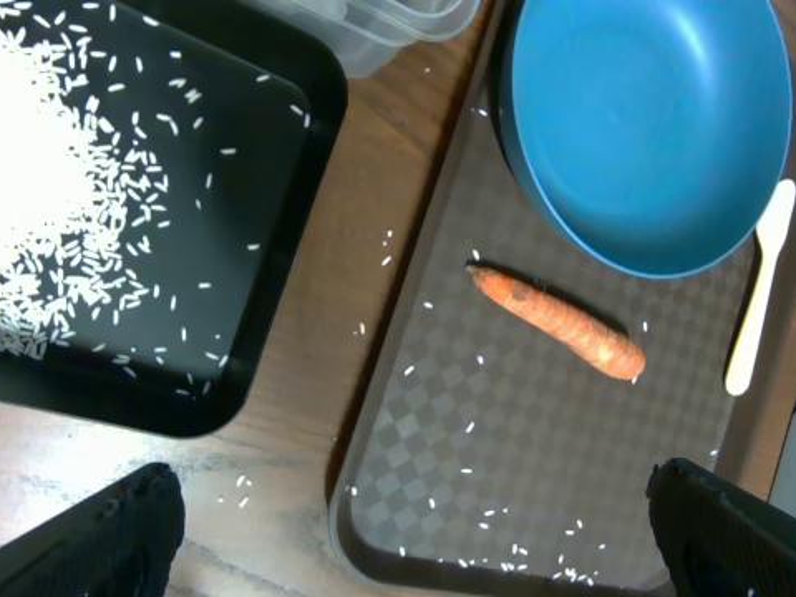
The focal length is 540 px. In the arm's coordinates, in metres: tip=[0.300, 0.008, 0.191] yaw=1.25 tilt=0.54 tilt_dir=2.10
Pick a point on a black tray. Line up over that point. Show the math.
Black tray: at (236, 43)
Going straight down, the gripper lands at: (267, 341)
Error right in the image: about -0.015 m
Error up in the image: about 0.145 m
Image right, in the arm's axes = (cos(yaw), sin(yaw)) = (cos(1.25), sin(1.25)) = (0.315, 0.949)
Image up, in the arm's axes = (-sin(yaw), cos(yaw)) = (-0.949, 0.315)
Move = error right * image right + error up * image up = -0.015 * (0.315, 0.949) + 0.145 * (-0.949, 0.315) = (-0.142, 0.031) m
Goal = tip + move = (0.300, 0.008) + (-0.142, 0.031) = (0.158, 0.039) m
Length of the move = sqrt((-0.142)^2 + 0.031^2) = 0.145 m
Lined up before the move (within 0.02 m)? 0.145 >= 0.02, so no
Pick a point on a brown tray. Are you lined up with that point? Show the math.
Brown tray: at (498, 408)
Going straight down, the gripper lands at: (267, 341)
Error right in the image: about 0.137 m
Error up in the image: about -0.046 m
Image right, in the arm's axes = (cos(yaw), sin(yaw)) = (cos(1.25), sin(1.25)) = (0.315, 0.949)
Image up, in the arm's axes = (-sin(yaw), cos(yaw)) = (-0.949, 0.315)
Move = error right * image right + error up * image up = 0.137 * (0.315, 0.949) + (-0.046) * (-0.949, 0.315) = (0.087, 0.116) m
Goal = tip + move = (0.300, 0.008) + (0.087, 0.116) = (0.387, 0.124) m
Length of the move = sqrt(0.087^2 + 0.116^2) = 0.145 m
Lined up (within 0.02 m)? 0.145 >= 0.02, so no
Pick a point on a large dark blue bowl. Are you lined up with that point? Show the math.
Large dark blue bowl: at (645, 82)
Going straight down, the gripper lands at: (267, 341)
Error right in the image: about 0.238 m
Error up in the image: about 0.161 m
Image right, in the arm's axes = (cos(yaw), sin(yaw)) = (cos(1.25), sin(1.25)) = (0.315, 0.949)
Image up, in the arm's axes = (-sin(yaw), cos(yaw)) = (-0.949, 0.315)
Move = error right * image right + error up * image up = 0.238 * (0.315, 0.949) + 0.161 * (-0.949, 0.315) = (-0.078, 0.277) m
Goal = tip + move = (0.300, 0.008) + (-0.078, 0.277) = (0.222, 0.285) m
Length of the move = sqrt((-0.078)^2 + 0.277^2) = 0.288 m
Lined up (within 0.02 m)? 0.288 >= 0.02, so no
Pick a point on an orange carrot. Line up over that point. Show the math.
Orange carrot: at (558, 317)
Going straight down, the gripper lands at: (267, 341)
Error right in the image: about 0.169 m
Error up in the image: about 0.010 m
Image right, in the arm's axes = (cos(yaw), sin(yaw)) = (cos(1.25), sin(1.25)) = (0.315, 0.949)
Image up, in the arm's axes = (-sin(yaw), cos(yaw)) = (-0.949, 0.315)
Move = error right * image right + error up * image up = 0.169 * (0.315, 0.949) + 0.010 * (-0.949, 0.315) = (0.044, 0.164) m
Goal = tip + move = (0.300, 0.008) + (0.044, 0.164) = (0.344, 0.172) m
Length of the move = sqrt(0.044^2 + 0.164^2) = 0.170 m
Lined up before the move (within 0.02 m)? 0.170 >= 0.02, so no
